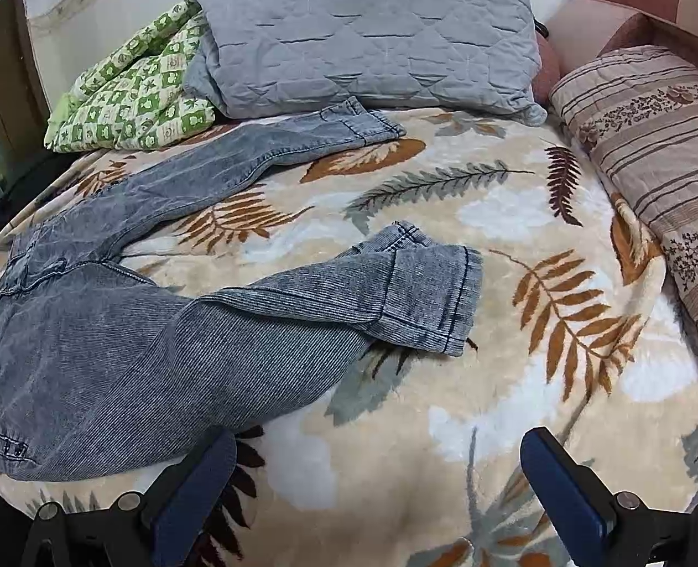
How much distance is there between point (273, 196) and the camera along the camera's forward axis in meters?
0.36

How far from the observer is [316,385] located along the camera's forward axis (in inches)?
7.41

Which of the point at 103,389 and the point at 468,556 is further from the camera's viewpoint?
the point at 103,389

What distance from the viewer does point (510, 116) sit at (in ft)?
1.69

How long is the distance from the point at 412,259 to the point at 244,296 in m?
0.10

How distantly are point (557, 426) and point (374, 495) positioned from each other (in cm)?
12.3

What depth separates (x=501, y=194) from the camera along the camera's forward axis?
13.76 inches

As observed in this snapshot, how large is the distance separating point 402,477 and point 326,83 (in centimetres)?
55.0

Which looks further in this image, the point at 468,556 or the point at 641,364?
the point at 641,364

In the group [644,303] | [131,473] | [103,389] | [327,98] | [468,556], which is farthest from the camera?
[327,98]

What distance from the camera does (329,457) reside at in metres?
0.17

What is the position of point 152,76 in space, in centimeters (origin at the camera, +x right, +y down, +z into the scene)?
(-35.7, -38.7, 45.7)

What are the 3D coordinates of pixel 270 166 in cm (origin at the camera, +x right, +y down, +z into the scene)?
(-9.3, -13.9, 37.8)

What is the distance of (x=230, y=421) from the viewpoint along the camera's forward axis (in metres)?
0.17

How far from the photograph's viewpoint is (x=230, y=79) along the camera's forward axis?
0.47 m

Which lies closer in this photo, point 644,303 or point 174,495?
point 174,495

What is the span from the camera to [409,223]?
28.9 cm

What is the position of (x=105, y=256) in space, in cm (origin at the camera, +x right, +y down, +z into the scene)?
(-26.2, -3.8, 29.9)

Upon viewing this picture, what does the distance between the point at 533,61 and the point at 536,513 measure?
667 mm

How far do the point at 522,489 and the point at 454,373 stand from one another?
8.7 cm

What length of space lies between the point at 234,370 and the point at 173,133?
1.689 ft

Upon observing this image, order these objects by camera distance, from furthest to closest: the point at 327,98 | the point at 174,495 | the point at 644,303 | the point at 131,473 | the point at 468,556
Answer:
the point at 327,98 > the point at 644,303 > the point at 131,473 > the point at 468,556 > the point at 174,495

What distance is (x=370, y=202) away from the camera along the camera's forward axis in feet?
1.06
